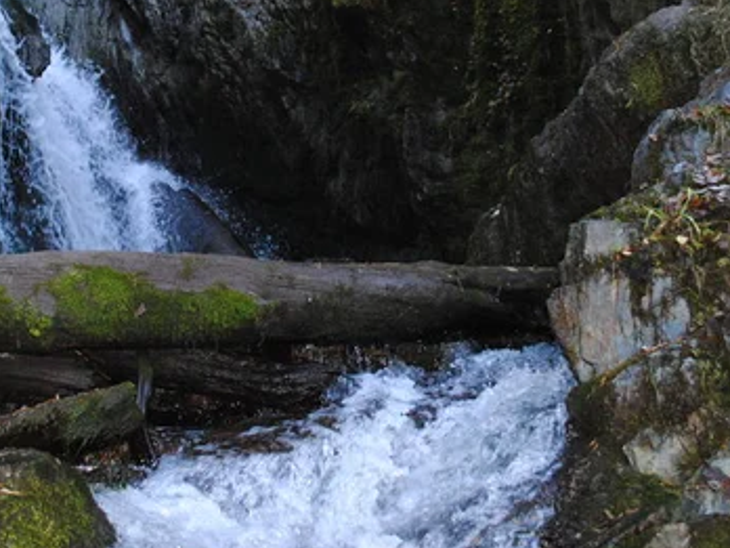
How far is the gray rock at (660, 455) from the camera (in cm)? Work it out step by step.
Endpoints: (624, 445), (685, 463)
Physical size ≈ 25.4 cm
Size in pixels = √((685 - 624)² + (463 - 445)²) = 64 px
Focal length ≈ 1000 px
Distance = focal length · physical size / size in pixels = 1000 · 25.4 / 64 = 396.9 cm
